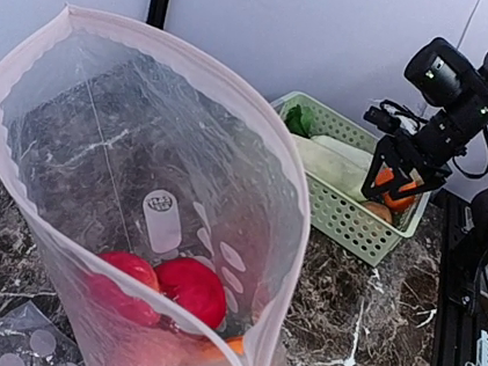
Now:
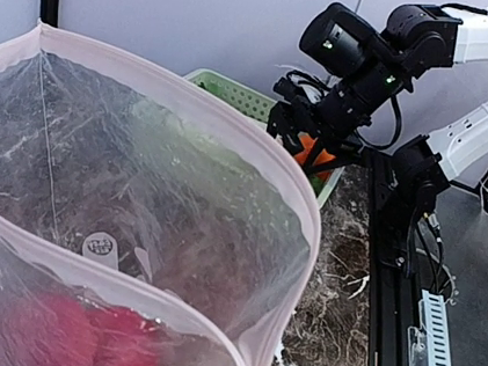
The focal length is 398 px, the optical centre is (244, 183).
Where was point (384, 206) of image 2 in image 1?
[456, 246]
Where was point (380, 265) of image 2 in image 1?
[447, 301]
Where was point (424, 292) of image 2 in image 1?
[483, 332]
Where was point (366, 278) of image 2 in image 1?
[434, 311]
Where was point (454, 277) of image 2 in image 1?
out of view
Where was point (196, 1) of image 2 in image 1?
[303, 27]
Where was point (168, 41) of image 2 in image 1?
[271, 60]
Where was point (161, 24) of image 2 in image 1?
[267, 44]
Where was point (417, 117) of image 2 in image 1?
out of view
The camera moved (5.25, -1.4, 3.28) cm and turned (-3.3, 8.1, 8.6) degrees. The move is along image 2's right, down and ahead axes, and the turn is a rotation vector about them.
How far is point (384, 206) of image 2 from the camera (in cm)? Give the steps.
In image 1: (456, 246)
Lens distortion: too large to triangulate
Depth ≈ 60.9 cm
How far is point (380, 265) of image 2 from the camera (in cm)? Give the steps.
In image 1: (447, 301)
Lens distortion: too large to triangulate
Depth ≈ 54.4 cm
